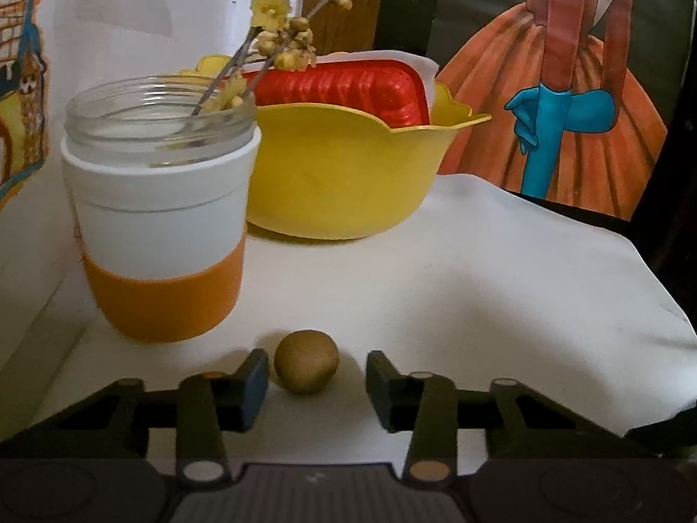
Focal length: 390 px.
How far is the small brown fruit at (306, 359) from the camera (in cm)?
16.5
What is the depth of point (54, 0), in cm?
9.4
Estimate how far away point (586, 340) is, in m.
0.212
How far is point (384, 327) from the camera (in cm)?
20.3
